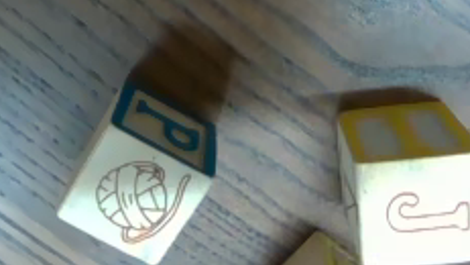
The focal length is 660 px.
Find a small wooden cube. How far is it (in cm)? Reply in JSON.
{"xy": [409, 151], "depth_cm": 16.0}
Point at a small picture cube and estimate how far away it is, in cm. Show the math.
Pixel: (147, 172)
Edges: (110, 242), (178, 106)
Span in the image = sqrt((178 - 110)**2 + (242 - 106)**2) = 152 px
Physical span ~ 4.0 cm
Depth = focal length * physical span / span in the image = 660 * 4.0 / 152 = 17.4 cm
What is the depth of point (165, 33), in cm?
18.2
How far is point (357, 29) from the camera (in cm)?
17.9
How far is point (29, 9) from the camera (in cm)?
18.3
